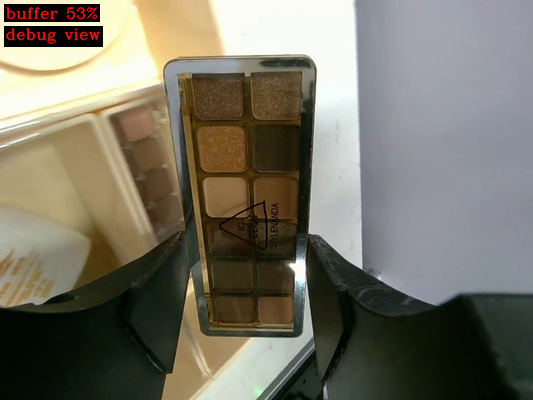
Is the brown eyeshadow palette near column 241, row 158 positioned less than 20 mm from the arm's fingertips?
No.
